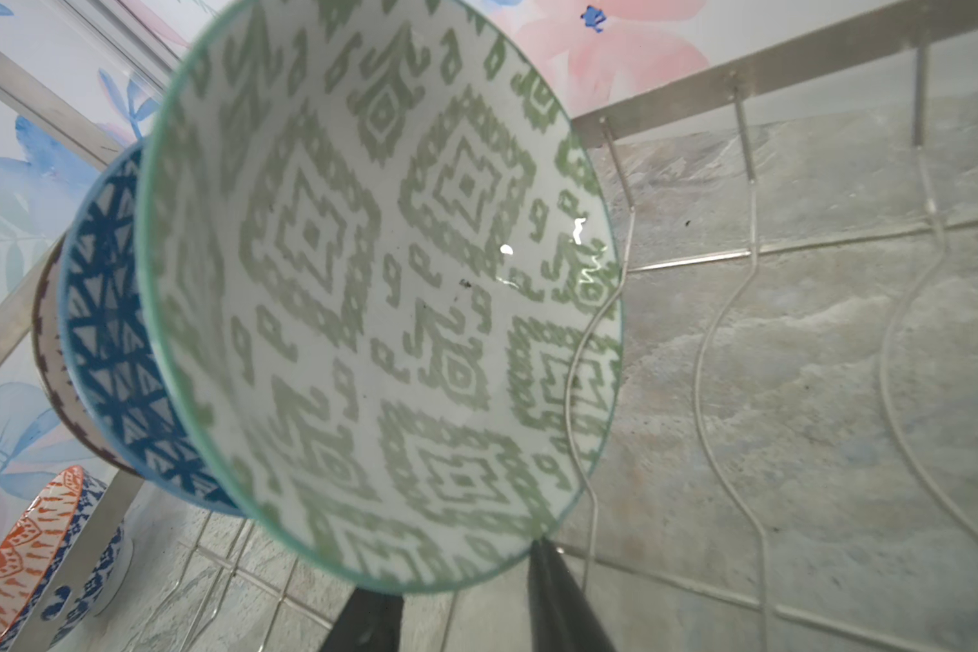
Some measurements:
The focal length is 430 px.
To line the gripper up with the blue-patterned bowl at [107, 333], it needs to move 8 cm to the left.
In the gripper's forward direction, the gap from the tips to the blue-patterned bowl at [107, 333] measures 3 cm.
Viewed through the wrist-mounted camera, the blue-patterned bowl at [107, 333] is displaced vertically from the gripper's boresight by 4 cm up.
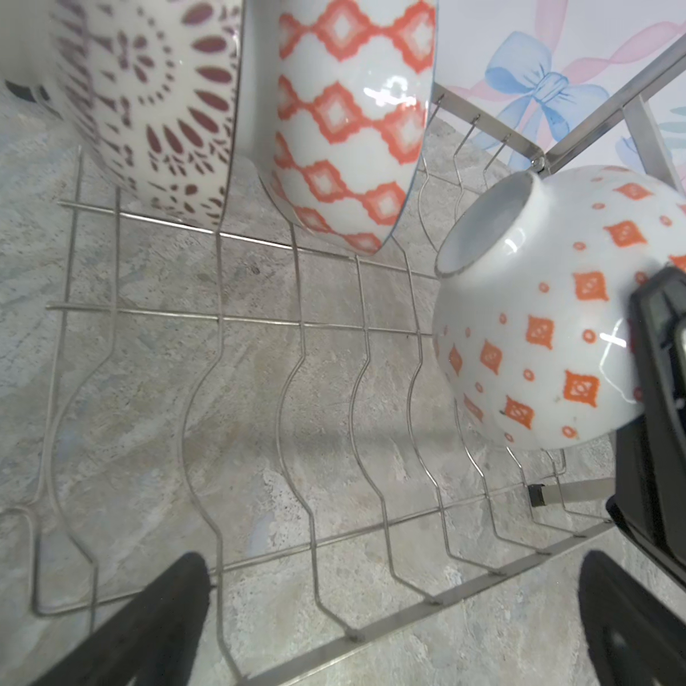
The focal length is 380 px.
To line the gripper up with the white bowl at [538, 332], it needs to move 5 cm to the right.
In the gripper's forward direction, the gap from the tips to the white bowl at [538, 332] measures 5 cm.
Viewed through the wrist-mounted camera, the white bowl at [538, 332] is displaced vertically from the gripper's boresight by 4 cm up.
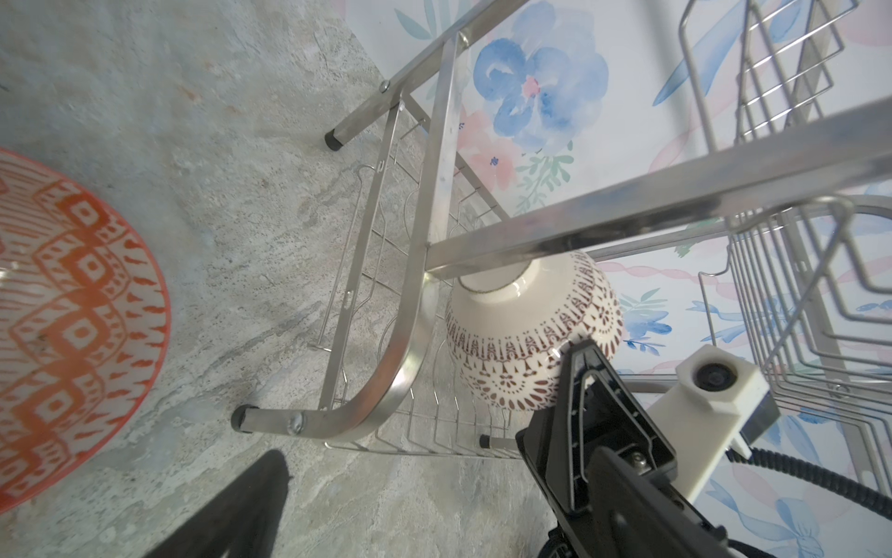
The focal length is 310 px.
To line the gripper up with the orange-red bowl at [72, 314], it needs to move 17 cm to the left.
In the gripper's forward direction, the gap from the tips to the orange-red bowl at [72, 314] measures 6 cm.
